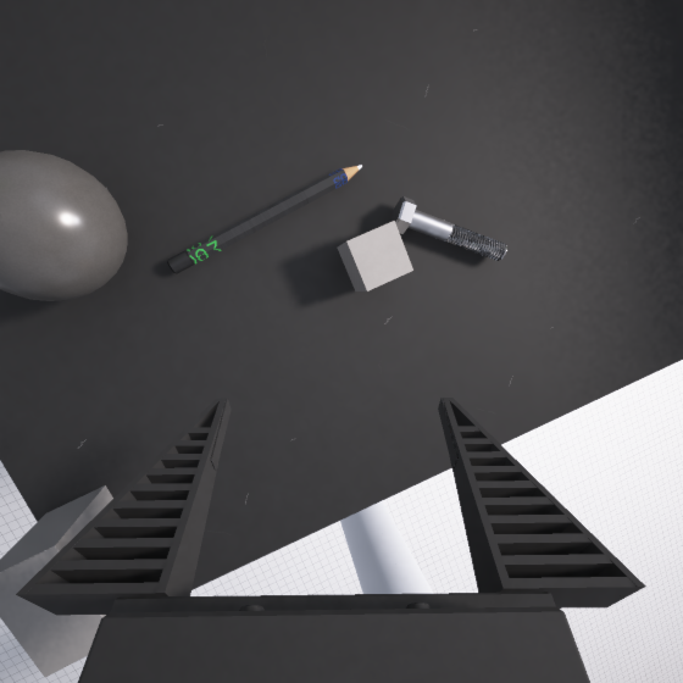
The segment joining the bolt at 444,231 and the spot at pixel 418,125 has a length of three inches.
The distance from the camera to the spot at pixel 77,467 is nine inches.
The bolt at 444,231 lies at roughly nine inches from the camera.
